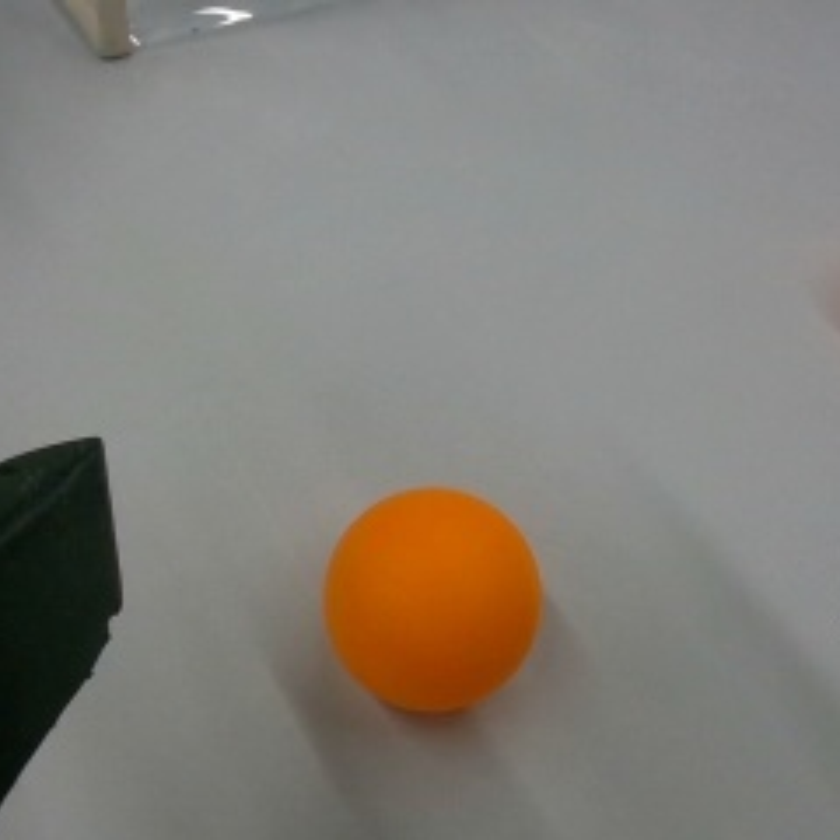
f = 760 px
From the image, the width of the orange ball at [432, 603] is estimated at 4 centimetres.
